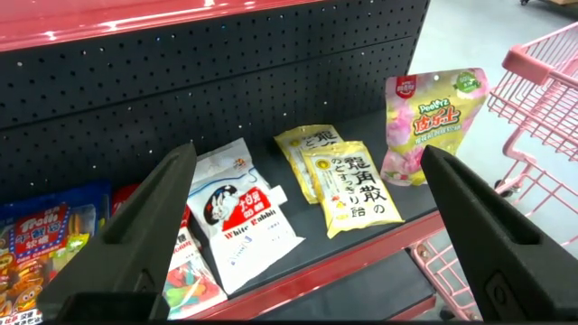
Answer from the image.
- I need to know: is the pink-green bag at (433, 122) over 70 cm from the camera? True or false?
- false
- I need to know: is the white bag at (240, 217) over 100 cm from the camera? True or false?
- false
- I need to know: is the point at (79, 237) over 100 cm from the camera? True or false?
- false
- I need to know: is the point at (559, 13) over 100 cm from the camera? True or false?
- true
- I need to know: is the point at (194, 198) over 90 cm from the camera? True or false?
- false
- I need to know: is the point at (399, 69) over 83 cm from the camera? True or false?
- false
